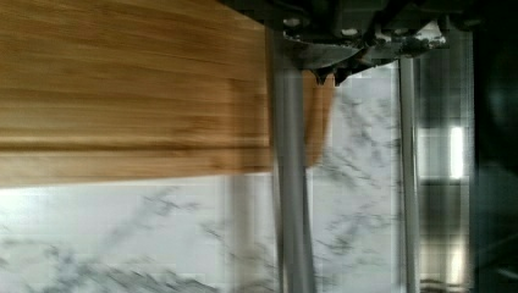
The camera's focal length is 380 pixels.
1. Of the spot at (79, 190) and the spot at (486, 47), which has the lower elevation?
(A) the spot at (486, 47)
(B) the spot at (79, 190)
(B) the spot at (79, 190)
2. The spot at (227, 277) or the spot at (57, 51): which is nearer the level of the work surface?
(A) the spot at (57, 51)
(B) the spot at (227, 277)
(B) the spot at (227, 277)
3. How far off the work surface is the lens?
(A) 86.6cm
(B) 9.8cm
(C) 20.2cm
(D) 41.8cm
(C) 20.2cm
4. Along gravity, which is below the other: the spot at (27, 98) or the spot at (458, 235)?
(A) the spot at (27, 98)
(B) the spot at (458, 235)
(A) the spot at (27, 98)
